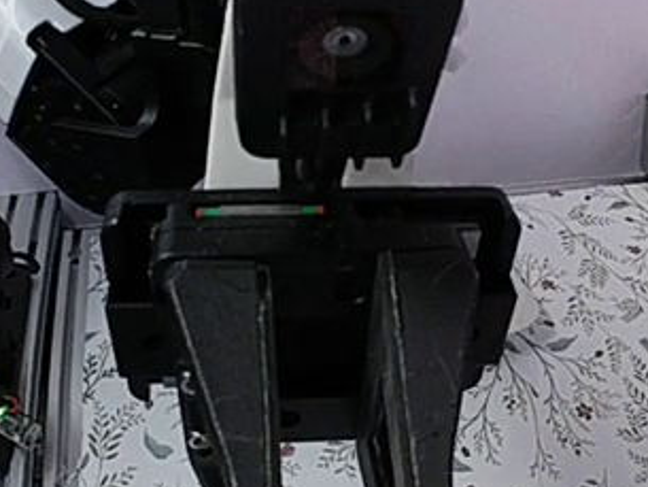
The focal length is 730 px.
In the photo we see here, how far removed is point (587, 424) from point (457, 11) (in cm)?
47.2

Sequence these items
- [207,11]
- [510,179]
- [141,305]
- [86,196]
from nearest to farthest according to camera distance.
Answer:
[141,305], [207,11], [86,196], [510,179]

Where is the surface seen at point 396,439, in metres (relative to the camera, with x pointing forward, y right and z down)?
(0.134, 0.014, 0.037)

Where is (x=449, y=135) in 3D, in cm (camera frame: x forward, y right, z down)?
(74.7, 13.2, -11.3)

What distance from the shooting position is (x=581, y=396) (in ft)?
1.73

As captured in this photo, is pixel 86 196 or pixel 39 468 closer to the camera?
pixel 86 196

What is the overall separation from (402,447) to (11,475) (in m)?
0.41

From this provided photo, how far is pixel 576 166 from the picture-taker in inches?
31.81

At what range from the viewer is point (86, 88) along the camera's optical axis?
0.24 m

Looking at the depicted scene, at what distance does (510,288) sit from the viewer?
18.0 cm

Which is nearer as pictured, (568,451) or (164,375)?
(164,375)

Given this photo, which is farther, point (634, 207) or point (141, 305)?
point (634, 207)

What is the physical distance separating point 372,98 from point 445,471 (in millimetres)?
68

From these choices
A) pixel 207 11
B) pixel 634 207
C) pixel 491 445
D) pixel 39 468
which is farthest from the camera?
pixel 634 207

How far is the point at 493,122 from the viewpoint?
0.75 m

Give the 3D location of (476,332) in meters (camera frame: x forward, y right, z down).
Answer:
(0.180, 0.039, 0.023)

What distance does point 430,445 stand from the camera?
0.13m

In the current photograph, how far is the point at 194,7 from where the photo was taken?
21.7 centimetres

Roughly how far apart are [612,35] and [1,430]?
0.68 metres

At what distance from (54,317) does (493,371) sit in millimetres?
357

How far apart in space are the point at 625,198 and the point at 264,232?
657 mm

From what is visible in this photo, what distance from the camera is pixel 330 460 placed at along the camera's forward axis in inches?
18.99

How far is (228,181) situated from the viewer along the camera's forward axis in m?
0.17
